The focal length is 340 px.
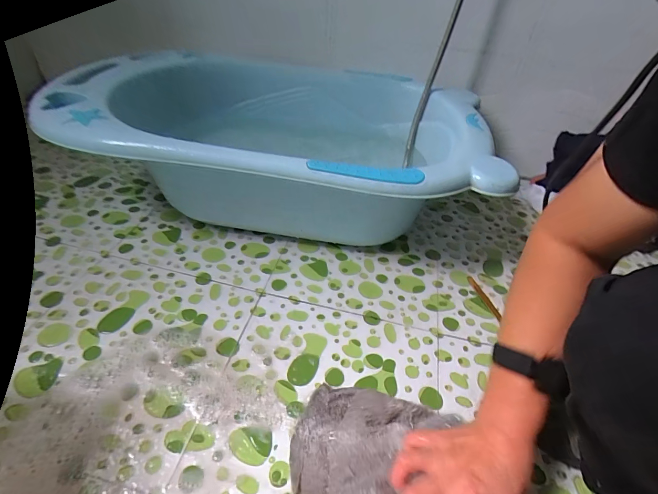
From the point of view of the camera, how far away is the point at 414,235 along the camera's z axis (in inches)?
28.83

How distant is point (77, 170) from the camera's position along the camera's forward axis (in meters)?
0.788

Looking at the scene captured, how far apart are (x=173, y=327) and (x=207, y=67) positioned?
602 mm

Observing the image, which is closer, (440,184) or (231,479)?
(231,479)

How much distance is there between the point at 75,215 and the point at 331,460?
2.157 ft

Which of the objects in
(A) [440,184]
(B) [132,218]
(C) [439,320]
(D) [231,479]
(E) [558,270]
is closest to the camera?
(E) [558,270]

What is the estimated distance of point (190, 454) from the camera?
406 millimetres

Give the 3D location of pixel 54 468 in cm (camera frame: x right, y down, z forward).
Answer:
(-30.5, 24.6, 38.3)

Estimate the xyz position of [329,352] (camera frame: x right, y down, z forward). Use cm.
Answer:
(0.0, 15.8, 51.8)

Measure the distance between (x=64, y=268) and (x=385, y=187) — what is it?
1.823ft

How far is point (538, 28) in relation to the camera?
739mm

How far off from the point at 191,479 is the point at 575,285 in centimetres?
45.1

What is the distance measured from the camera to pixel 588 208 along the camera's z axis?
0.294m

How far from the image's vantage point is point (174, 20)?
89.6 centimetres

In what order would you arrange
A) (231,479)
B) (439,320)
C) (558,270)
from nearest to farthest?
(558,270)
(231,479)
(439,320)

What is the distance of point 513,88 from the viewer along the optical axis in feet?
2.665

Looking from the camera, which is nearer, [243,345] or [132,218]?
[243,345]

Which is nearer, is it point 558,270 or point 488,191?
point 558,270

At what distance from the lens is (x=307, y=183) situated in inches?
19.93

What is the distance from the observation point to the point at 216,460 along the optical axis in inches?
15.92

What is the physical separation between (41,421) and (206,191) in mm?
369

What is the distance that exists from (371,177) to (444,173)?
0.377 ft

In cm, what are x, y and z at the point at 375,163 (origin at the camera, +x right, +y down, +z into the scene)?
(12.3, -22.3, 91.4)
